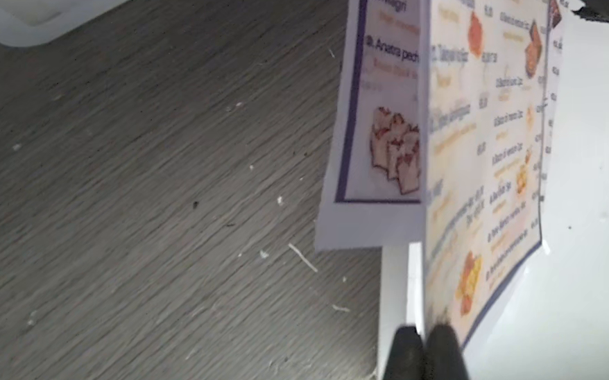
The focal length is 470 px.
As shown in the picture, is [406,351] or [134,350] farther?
[134,350]

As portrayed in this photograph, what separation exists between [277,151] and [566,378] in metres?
0.169

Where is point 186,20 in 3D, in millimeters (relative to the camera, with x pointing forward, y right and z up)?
(197, -46, 65)

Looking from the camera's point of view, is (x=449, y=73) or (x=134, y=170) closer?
(x=449, y=73)

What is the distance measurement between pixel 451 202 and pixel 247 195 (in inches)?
4.64

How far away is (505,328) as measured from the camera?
215 mm

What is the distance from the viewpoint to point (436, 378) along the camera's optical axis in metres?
0.081

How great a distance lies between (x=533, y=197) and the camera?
0.609 ft

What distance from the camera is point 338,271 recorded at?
211 mm

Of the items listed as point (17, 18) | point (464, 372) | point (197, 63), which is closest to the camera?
point (464, 372)

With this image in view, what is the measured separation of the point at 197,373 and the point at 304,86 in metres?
0.114

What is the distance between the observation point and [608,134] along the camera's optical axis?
0.676 ft

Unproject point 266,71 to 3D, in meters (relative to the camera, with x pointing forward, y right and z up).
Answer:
(0.200, -0.015, 0.047)

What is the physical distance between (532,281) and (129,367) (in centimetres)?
17.0

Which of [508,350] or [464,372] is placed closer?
[464,372]

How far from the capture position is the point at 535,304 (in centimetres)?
21.4

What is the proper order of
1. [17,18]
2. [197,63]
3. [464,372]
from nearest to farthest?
[464,372]
[17,18]
[197,63]

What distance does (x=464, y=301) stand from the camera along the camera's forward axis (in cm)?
11.8

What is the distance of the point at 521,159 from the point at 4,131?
190 millimetres

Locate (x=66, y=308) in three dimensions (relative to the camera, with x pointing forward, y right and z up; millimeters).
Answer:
(208, -83, -37)

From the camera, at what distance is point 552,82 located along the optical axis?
191mm

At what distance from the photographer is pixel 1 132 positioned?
7.87 inches
